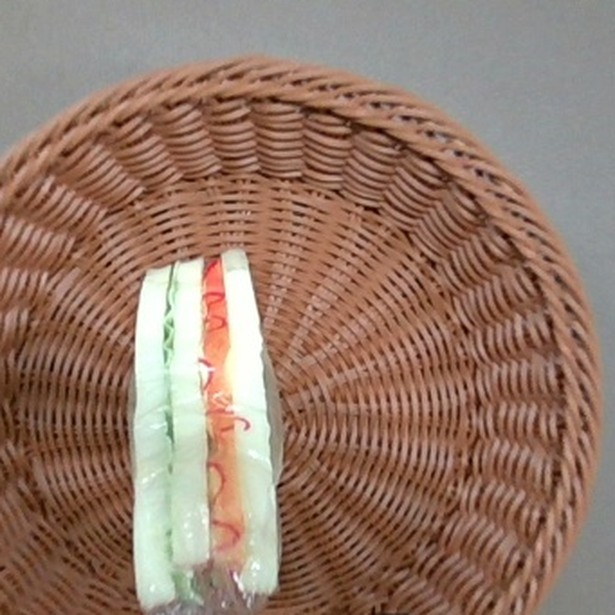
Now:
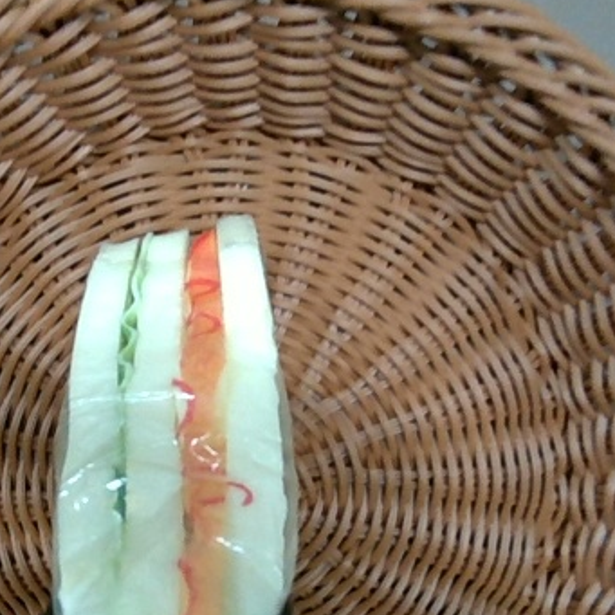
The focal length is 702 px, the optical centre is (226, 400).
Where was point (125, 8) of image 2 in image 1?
[169, 108]
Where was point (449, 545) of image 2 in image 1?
[394, 455]
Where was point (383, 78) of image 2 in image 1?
[337, 144]
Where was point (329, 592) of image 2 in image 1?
[312, 489]
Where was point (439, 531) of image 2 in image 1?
[386, 445]
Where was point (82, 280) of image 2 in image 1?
[138, 281]
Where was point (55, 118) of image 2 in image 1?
[121, 172]
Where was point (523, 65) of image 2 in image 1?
[423, 141]
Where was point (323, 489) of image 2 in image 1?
[306, 418]
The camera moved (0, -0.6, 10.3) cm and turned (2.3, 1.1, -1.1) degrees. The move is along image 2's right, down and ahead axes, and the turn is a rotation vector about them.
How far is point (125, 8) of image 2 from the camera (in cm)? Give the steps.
Match in image 1: (169, 108)
Lens distortion: small
With the camera's turn undone = (169, 108) rotated by (-2.3, -1.1, 1.1) degrees = (162, 139)
Parallax in y = 139 - 8 = 131 px
Pixels from centre = 139 - 400 = -261 px
Depth = (focal length * move down - pixels from centre * move ahead) / parallax = (702 * (-0.6) - (-261) * 10.3) / 131 = (-421.2 - (-2688.3)) / 131 = 2267.1 / 131 = 17.3 cm
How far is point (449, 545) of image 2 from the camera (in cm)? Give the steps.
Match in image 1: (394, 455)
Lens distortion: small
With the camera's turn undone = (394, 455) rotated by (-2.3, -1.1, 1.1) degrees = (379, 486)
Parallax in x = 379 - 449 = -70 px
Pixels from centre = 379 - 226 = 153 px
Depth = (focal length * move right - pixels from centre * move ahead) / parallax = (702 * 0 - 153 * 10.3) / (-70) = (0 - 1575.9) / (-70) = -1575.9 / (-70) = 22.5 cm
